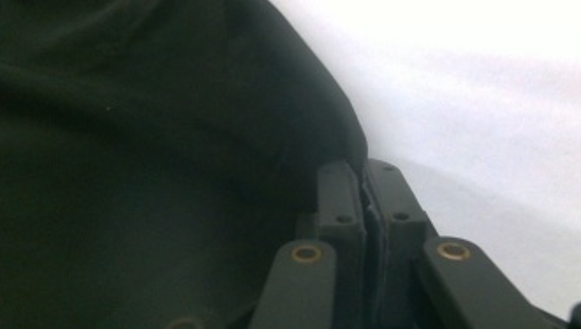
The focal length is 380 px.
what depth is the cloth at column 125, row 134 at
about 17.4 centimeters
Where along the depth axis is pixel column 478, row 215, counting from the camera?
about 13.2 centimeters
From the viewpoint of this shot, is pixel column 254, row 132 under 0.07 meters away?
no
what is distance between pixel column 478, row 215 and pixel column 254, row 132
about 9.3 centimeters
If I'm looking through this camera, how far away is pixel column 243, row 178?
about 15.9 centimeters
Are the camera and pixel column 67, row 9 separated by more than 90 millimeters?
yes
